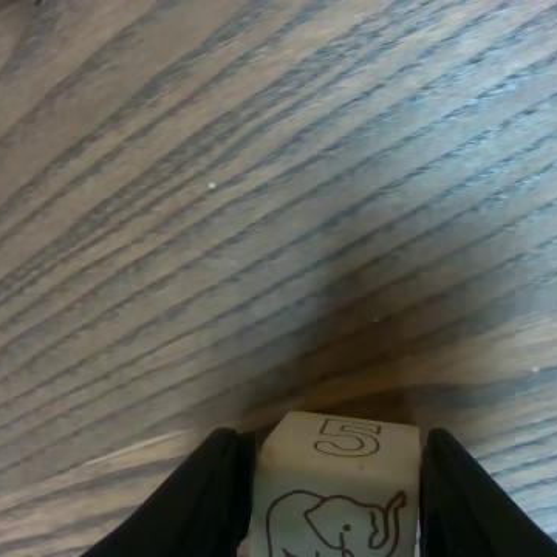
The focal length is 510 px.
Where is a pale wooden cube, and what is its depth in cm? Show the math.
Pixel: (336, 494)
Edge pixels: (254, 482), (418, 493)
Size in the image = sqrt((418 - 254)^2 + (493 - 482)^2) = 164 px
Physical size: about 2.9 cm
Distance from the camera = focal length * physical size / size in the image = 510 * 2.9 / 164 = 9.0 cm
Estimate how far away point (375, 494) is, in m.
0.09
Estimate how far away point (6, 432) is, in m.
0.14
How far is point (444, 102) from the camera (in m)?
0.11
